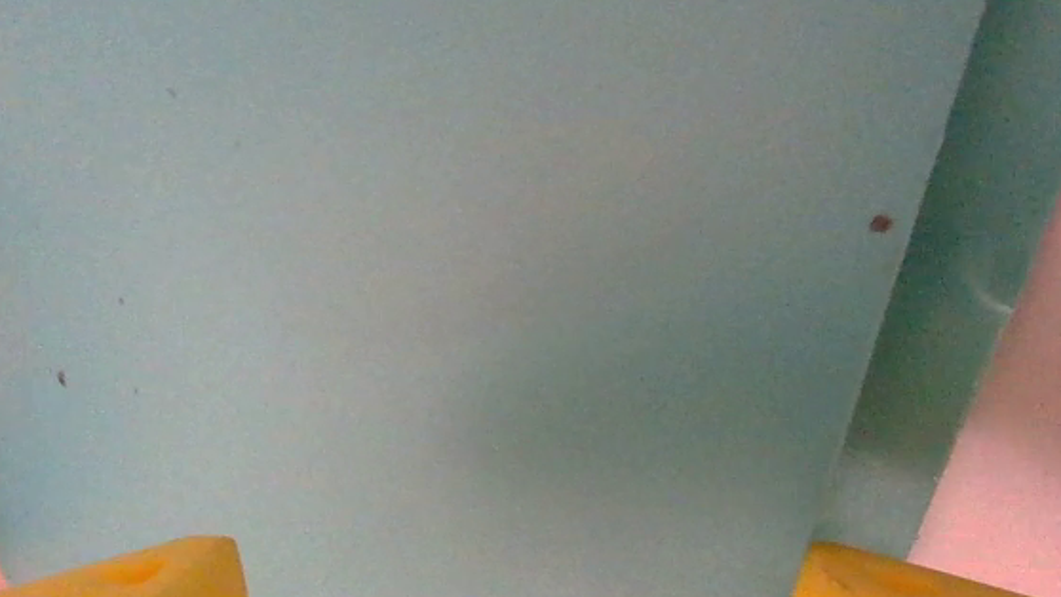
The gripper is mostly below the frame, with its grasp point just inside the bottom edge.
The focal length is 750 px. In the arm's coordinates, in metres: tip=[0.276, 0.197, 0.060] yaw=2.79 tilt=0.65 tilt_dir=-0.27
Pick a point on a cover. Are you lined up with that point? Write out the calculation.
Cover: at (468, 231)
Spot straight below the gripper: (588, 495)
Error right in the picture ≈ -0.022 m
Error up in the picture ≈ 0.034 m
Picture right, in the arm's axes = (cos(yaw), sin(yaw)) = (cos(2.79), sin(2.79)) = (-0.939, 0.344)
Picture up, in the arm's axes = (-sin(yaw), cos(yaw)) = (-0.344, -0.939)
Move = error right × picture right + error up × picture up = -0.022 × (-0.939, 0.344) + 0.034 × (-0.344, -0.939) = (0.009, -0.039) m
Goal = tip + move = (0.276, 0.197) + (0.009, -0.039) = (0.285, 0.158) m
Length of the move = √(0.009² + (-0.039)²) = 0.040 m
Lined up (within 0.02 m)? 0.040 ≥ 0.02, so no
